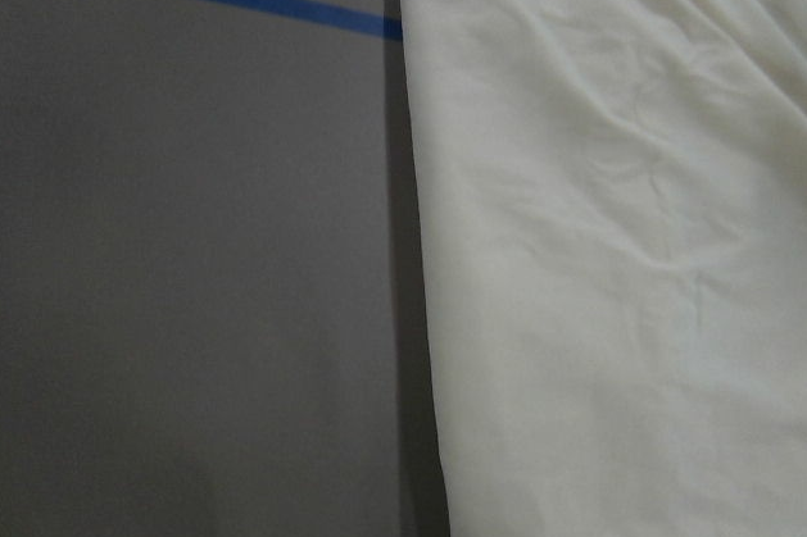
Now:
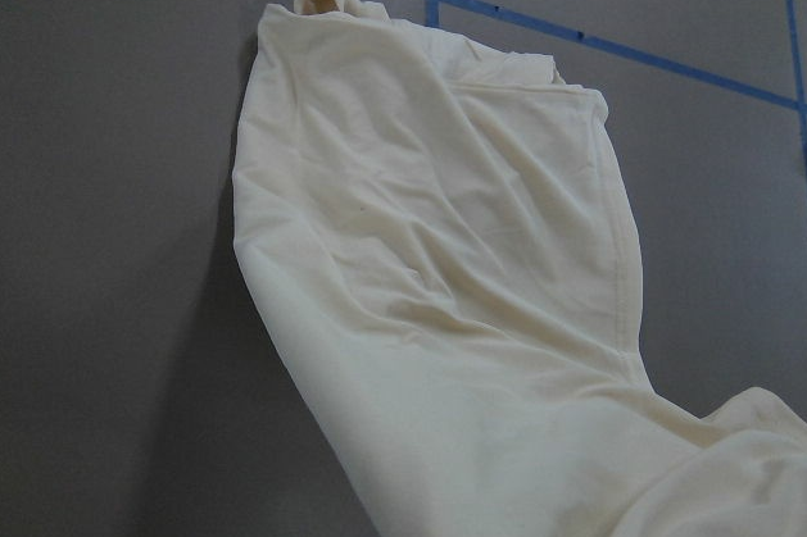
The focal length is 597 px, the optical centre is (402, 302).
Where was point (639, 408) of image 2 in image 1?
out of view
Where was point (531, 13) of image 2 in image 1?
out of view
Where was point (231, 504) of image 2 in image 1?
out of view
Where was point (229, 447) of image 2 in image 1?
out of view
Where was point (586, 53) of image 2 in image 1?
out of view
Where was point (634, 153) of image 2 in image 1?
out of view
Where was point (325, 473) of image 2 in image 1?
out of view
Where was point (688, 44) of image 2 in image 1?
out of view
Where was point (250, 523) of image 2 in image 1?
out of view
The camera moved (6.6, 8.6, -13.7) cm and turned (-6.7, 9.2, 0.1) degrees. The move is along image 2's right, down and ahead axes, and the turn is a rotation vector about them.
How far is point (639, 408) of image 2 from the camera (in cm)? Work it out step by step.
Same point in image 1: out of view, so can't triangulate
Depth by eye ~ 39.9 cm
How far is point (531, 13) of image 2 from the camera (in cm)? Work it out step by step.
Same point in image 1: out of view, so can't triangulate
Depth by eye ~ 43.8 cm
